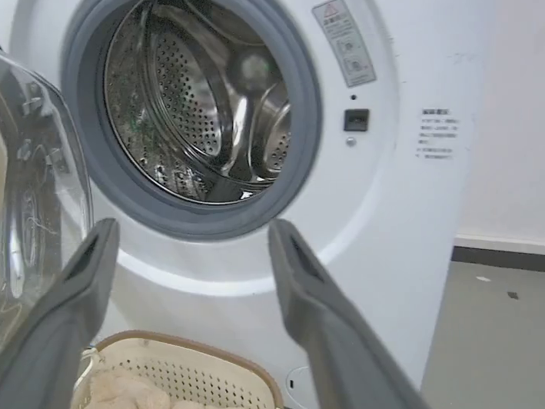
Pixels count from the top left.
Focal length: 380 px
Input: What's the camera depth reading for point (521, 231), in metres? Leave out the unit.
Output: 0.936
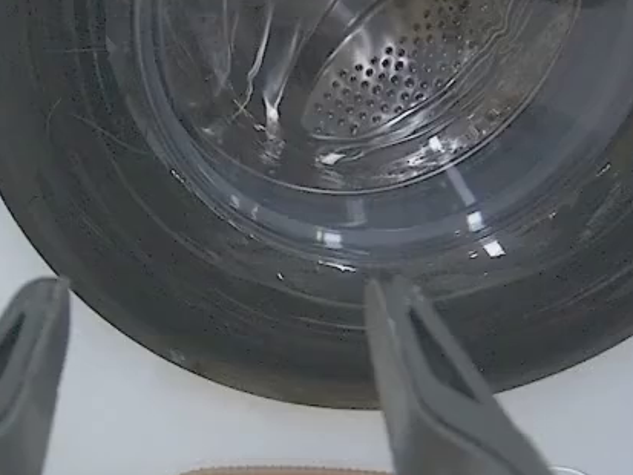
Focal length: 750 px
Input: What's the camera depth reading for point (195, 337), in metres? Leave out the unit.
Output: 0.502
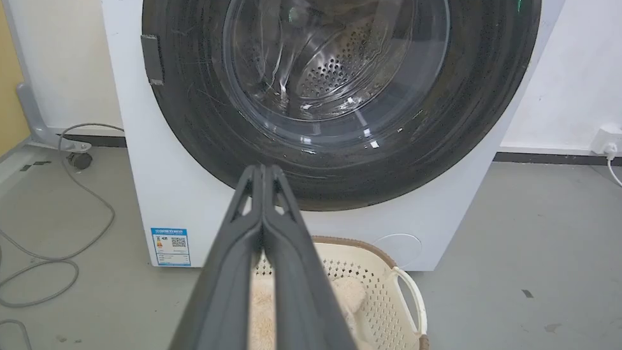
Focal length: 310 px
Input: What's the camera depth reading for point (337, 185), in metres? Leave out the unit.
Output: 0.530
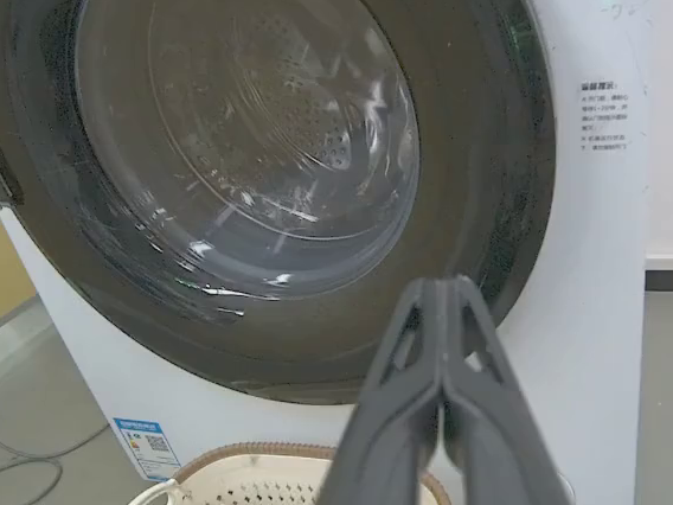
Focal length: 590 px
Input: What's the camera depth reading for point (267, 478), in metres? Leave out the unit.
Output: 0.642
